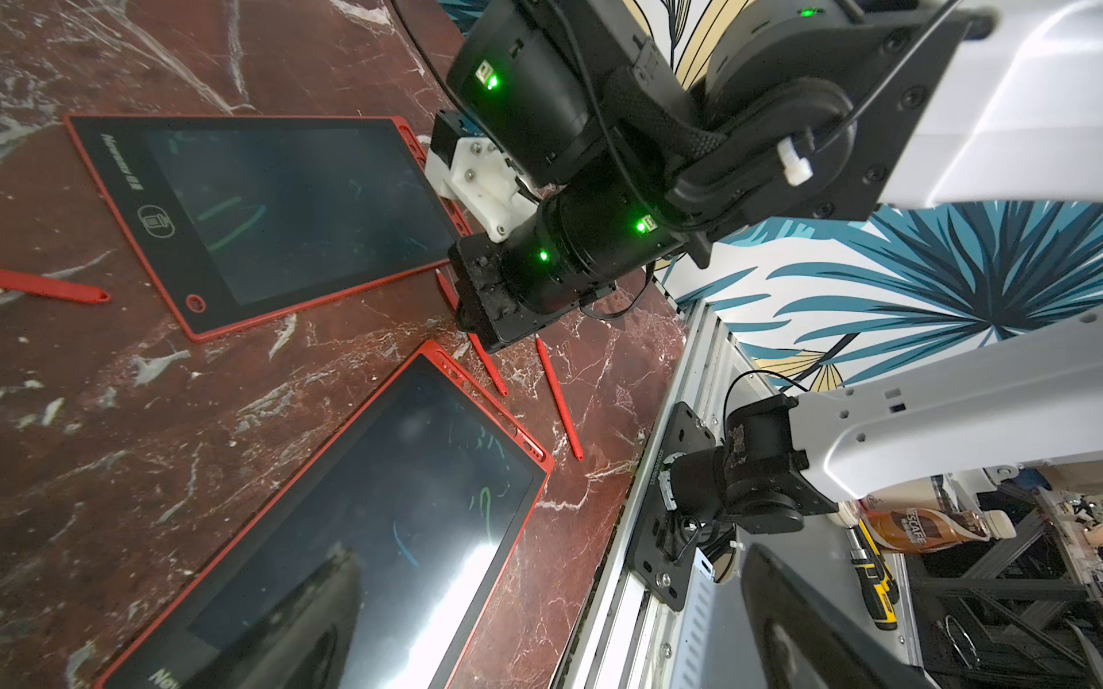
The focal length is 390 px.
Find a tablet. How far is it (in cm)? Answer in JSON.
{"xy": [273, 213], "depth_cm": 26.9}
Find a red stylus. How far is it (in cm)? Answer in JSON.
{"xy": [542, 348], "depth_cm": 37.4}
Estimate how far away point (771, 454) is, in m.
0.306
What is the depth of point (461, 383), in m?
0.311
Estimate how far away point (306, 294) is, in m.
0.263
